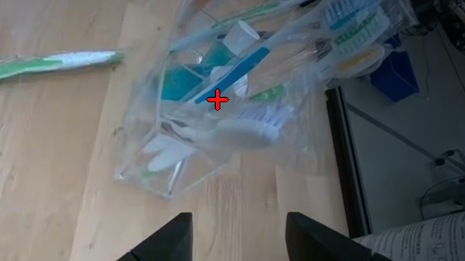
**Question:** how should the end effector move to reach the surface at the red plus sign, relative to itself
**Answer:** 0.005 metres to the left, 0.024 metres up and 0.122 metres forward, gripper frame.

